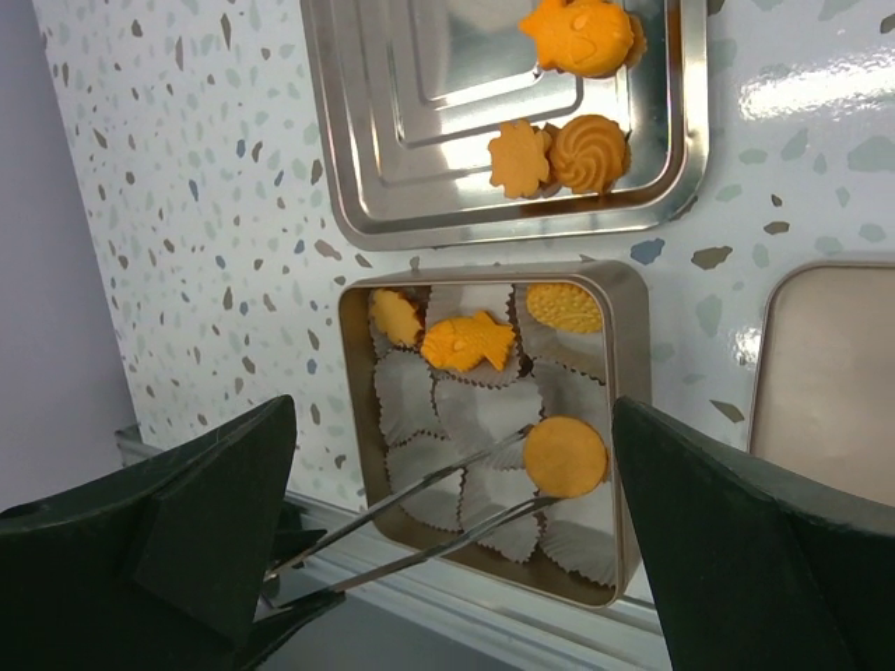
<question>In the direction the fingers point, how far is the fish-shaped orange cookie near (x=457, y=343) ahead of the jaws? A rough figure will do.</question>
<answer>~141 mm</answer>
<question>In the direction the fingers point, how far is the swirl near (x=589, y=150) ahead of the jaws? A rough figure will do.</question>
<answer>~176 mm</answer>
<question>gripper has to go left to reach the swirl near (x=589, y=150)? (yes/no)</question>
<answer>No</answer>
